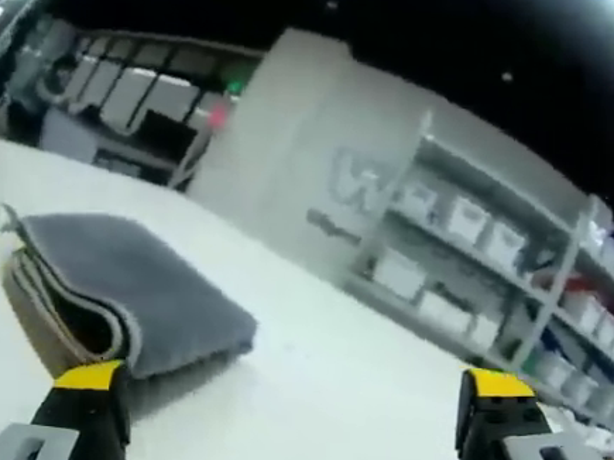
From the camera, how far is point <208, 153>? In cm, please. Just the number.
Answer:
268.9
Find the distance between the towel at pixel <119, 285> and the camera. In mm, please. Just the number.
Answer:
171
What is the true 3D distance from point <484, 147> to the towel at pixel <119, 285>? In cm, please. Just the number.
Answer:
306.0
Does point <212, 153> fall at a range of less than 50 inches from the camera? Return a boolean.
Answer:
False
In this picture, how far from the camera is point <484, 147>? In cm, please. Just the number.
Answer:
245.5
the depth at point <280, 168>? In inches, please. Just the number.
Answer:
103.7
